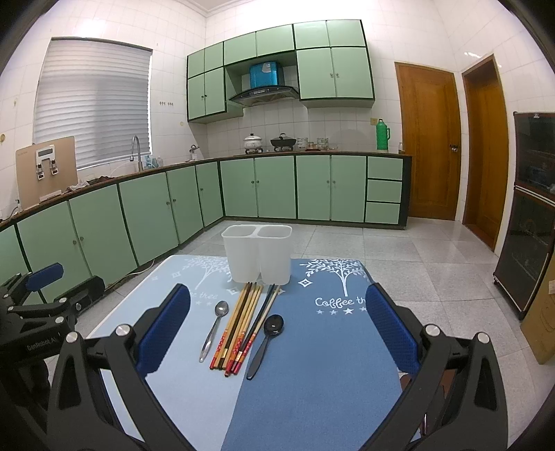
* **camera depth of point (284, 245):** 0.44 m
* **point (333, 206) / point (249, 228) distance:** 1.80 m
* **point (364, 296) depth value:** 0.40 m
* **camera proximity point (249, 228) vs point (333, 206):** Point (249, 228)
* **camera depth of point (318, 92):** 1.86 m
